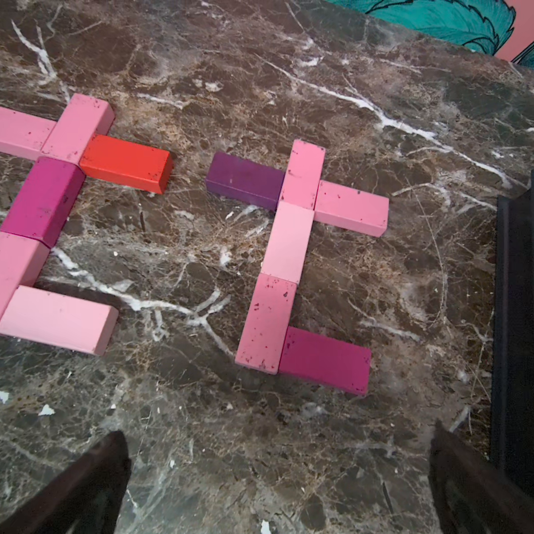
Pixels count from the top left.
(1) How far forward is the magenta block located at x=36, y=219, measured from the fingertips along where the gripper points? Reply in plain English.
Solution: 5.4 inches from the fingertips.
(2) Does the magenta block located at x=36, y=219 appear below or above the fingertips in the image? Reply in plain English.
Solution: The magenta block located at x=36, y=219 appears above the fingertips in the image.
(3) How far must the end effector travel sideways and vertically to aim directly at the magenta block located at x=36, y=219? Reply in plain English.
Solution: It needs 6.6 inches to the left and 1.1 inches up.
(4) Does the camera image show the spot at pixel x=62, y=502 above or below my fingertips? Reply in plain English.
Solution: The spot at pixel x=62, y=502 appears below the fingertips in the camera image.
